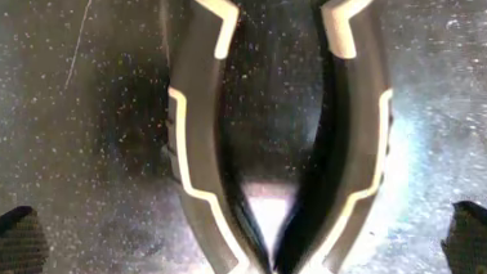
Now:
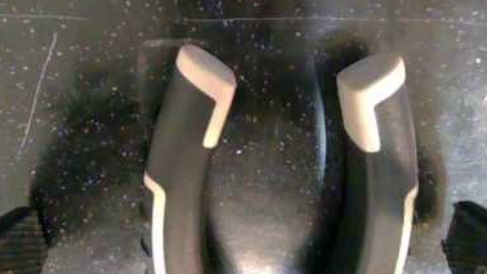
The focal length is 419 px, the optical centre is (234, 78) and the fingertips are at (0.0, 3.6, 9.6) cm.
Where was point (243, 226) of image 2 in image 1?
[251, 142]
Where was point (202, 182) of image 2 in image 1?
[217, 92]
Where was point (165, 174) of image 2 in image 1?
[185, 83]
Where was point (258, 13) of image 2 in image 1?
out of view
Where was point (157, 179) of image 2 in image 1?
[179, 88]
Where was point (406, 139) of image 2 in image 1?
[378, 47]
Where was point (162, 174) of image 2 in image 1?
[183, 83]
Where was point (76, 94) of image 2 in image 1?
[112, 31]
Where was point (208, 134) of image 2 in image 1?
[218, 46]
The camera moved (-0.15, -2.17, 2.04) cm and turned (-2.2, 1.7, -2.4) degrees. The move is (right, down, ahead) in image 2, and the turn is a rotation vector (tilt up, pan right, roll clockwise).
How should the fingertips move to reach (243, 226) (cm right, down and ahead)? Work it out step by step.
Match in image 1: (251, 142)
Lens distortion: small
Corrected for the turn = (251, 142) rotated by (2.2, -1.7, 2.4) degrees = (236, 126)
Shift in y = 126 - 226 = -100 px
Pixels from centre = 126 - 78 = 48 px
Depth = (focal length * move down - pixels from centre * move ahead) / shift = (419 * (-2.17) - 48 * 2.04) / (-100) = (-909.23 - 97.92) / (-100) = -1007.15 / (-100) = 10.1 cm
Right of the camera = (x - centre x) * depth / focal length = (243 - 234) * 10.1 / 419 = 0.2 cm
Down from the camera = (y - centre y) * depth / focal length = (226 - 78) * 10.1 / 419 = 3.6 cm
From the fingertips = (right, down, depth) - fingertips = (0.2, 3.6, 10.1) - (0.0, 3.6, 9.6) = (0.2, 0.0, 0.5) cm
Would closing now pinch that exact spot? yes
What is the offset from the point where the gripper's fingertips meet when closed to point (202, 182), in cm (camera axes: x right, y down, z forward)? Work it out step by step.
Match in image 1: (217, 92)
Lens distortion: small
Corrected for the turn = (217, 92) rotated by (2.2, -1.7, 2.4) degrees = (204, 75)
Shift in y = 75 - 182 = -107 px
Pixels from centre = 75 - 78 = -3 px
Depth = (focal length * move down - pixels from centre * move ahead) / shift = (419 * (-2.17) - (-3) * 2.04) / (-107) = (-909.23 - (-6.12)) / (-107) = -903.11 / (-107) = 8.4 cm
Right of the camera = (x - centre x) * depth / focal length = (202 - 234) * 8.4 / 419 = -0.6 cm
Down from the camera = (y - centre y) * depth / focal length = (182 - 78) * 8.4 / 419 = 2.1 cm
From the fingertips = (right, down, depth) - fingertips = (-0.6, 2.1, 8.4) - (0.0, 3.6, 9.6) = (-0.6, -1.5, -1.2) cm
Would closing now pinch that exact spot? no
